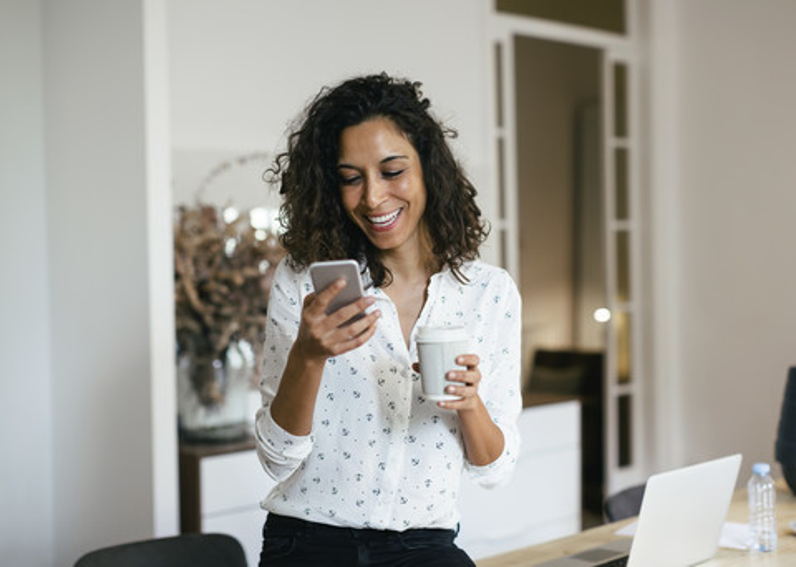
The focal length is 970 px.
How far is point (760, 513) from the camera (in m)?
1.970
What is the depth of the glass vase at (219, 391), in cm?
305.3
